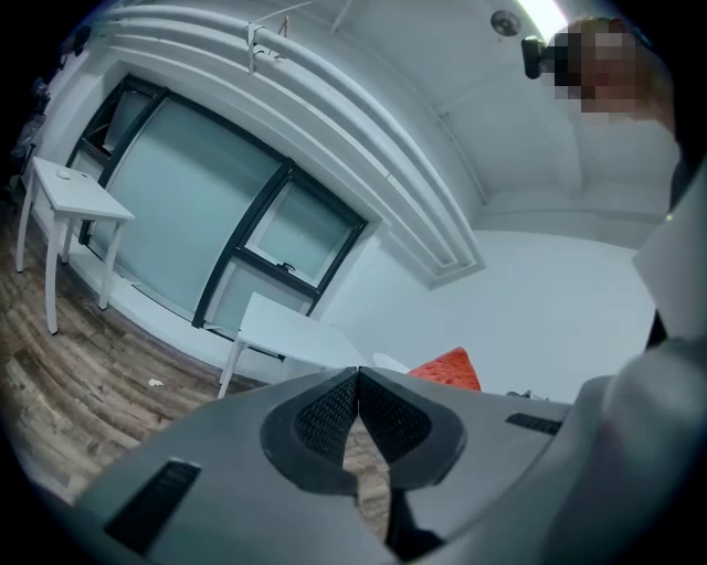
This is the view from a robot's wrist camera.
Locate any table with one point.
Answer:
<293, 332>
